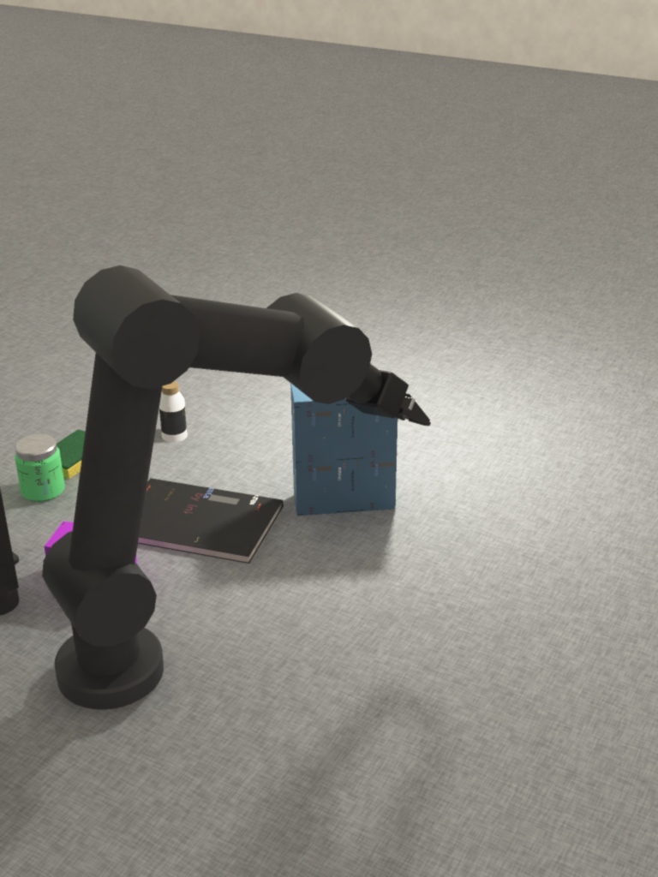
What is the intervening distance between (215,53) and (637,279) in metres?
2.66

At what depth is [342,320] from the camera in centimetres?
144.9

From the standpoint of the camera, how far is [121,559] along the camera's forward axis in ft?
4.67

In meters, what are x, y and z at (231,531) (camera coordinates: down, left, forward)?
(0.146, 0.153, 1.809)

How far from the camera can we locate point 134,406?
1335 millimetres

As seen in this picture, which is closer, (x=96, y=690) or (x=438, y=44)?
(x=96, y=690)

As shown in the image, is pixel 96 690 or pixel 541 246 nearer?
pixel 96 690

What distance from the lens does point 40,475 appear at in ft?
6.16

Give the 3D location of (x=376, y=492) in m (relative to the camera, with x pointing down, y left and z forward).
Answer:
(0.087, -0.077, 1.860)

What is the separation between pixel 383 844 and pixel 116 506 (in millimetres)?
501

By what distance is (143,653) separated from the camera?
5.031 feet

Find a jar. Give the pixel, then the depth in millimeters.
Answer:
[38,468], 1870 millimeters

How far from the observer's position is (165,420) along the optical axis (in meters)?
2.05

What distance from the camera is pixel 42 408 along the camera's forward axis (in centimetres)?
218.3

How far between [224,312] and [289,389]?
2.852 ft

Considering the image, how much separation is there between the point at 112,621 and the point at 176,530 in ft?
1.27

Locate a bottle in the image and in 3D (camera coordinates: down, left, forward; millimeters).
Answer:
[172, 414], at (-43, 278, 2041)

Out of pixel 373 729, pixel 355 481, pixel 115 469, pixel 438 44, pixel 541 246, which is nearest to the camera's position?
pixel 115 469

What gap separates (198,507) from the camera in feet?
6.13
